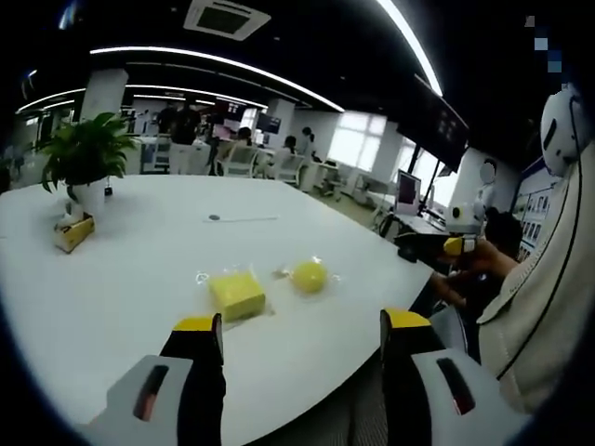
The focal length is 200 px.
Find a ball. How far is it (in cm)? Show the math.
Pixel: (309, 276)
Edges: (292, 277), (326, 277)
Size in pixels = 326 − 292 = 34 px
Real size ≈ 7.9 cm
Depth = focal length × real size ÷ size in pixels = 200 × 7.9 ÷ 34 = 46.5 cm
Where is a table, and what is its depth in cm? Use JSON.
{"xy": [139, 251], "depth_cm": 35.2}
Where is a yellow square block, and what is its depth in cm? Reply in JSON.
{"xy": [236, 295], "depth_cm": 30.9}
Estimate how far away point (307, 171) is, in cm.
426.6
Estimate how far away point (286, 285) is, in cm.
43.1
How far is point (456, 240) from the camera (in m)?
0.25
